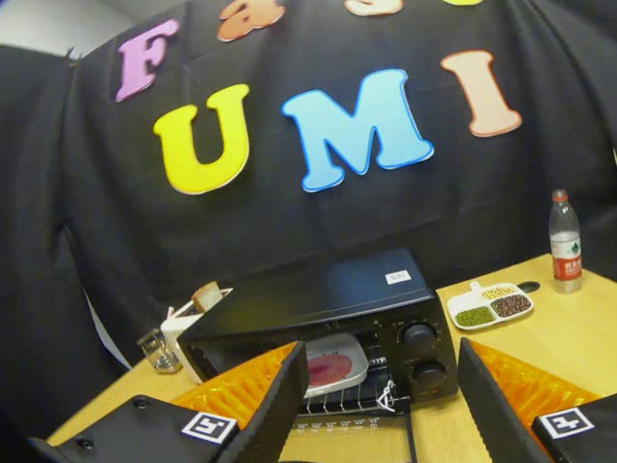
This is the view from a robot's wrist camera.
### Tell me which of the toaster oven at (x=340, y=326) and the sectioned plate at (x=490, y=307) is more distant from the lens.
sectioned plate

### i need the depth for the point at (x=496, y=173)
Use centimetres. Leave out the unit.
73.0

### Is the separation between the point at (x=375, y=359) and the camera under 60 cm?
Yes

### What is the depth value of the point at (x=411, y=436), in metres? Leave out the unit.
0.290

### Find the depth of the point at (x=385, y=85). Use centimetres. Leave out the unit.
75.8

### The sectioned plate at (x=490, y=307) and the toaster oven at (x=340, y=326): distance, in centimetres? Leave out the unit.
35.8

